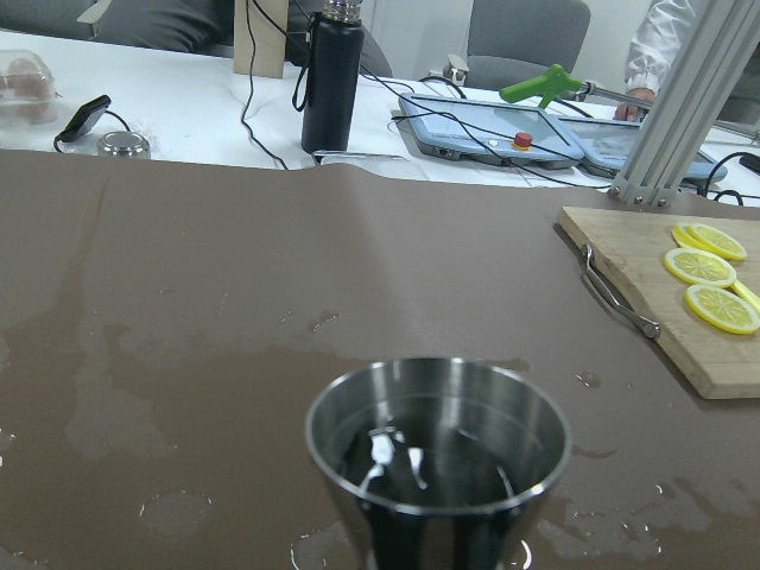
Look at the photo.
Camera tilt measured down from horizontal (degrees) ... 36
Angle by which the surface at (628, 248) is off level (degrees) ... 0
